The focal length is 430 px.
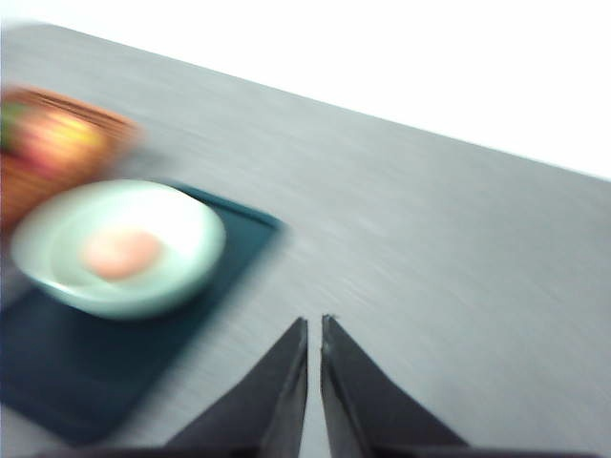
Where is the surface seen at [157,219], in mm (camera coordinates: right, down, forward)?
(-141, -7, 389)

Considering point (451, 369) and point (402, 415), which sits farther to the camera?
point (451, 369)

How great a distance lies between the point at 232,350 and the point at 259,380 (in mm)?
265

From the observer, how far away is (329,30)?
641 millimetres

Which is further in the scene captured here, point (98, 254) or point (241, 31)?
point (241, 31)

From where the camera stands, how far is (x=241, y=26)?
0.690 m

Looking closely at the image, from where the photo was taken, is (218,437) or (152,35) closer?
(218,437)

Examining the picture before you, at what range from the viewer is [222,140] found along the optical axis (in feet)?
1.892

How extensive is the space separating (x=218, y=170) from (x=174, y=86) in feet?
0.800

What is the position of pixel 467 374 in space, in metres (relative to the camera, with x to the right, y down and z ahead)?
(0.123, 0.118, 0.347)

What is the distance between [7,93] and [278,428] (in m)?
0.594

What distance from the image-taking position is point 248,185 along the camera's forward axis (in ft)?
1.659

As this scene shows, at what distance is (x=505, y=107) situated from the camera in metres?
0.614

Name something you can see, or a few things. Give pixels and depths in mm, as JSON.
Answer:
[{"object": "bowl", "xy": [182, 239], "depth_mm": 365}, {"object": "tray", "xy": [87, 383], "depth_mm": 302}, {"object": "pinkish egg", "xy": [120, 254], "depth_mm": 376}]

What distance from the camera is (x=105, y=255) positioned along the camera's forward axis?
375mm

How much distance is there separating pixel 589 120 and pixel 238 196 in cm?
47.9

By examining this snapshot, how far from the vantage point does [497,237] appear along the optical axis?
19.13 inches

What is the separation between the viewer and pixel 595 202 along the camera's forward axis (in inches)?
22.17
